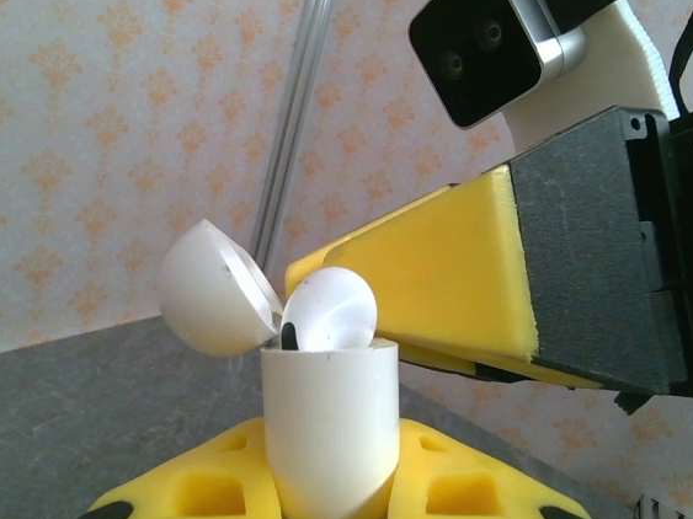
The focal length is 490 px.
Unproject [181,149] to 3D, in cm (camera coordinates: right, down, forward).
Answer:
(-25.1, -16.7, 73.0)

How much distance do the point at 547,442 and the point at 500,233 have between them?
0.75 m

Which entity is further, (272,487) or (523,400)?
(523,400)

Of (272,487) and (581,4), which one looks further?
(581,4)

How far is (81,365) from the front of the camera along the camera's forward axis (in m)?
0.59

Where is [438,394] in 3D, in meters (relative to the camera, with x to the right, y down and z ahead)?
(0.154, 0.225, 0.809)

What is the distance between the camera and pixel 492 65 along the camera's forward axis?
14.6 cm

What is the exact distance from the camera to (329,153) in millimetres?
874

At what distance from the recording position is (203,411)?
574 mm

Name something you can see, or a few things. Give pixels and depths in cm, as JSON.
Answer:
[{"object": "lid", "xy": [204, 293], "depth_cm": 8.9}, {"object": "white earbud", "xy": [331, 305], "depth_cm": 7.4}]

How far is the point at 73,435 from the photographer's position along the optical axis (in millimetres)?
478

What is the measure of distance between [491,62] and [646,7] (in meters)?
0.64

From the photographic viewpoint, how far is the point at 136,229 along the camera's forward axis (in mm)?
711

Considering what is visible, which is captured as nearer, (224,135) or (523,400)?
(523,400)

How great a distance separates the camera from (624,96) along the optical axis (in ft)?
0.46

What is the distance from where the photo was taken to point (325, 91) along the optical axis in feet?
2.83

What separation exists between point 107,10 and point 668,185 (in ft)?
2.11

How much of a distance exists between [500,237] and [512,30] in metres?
0.08
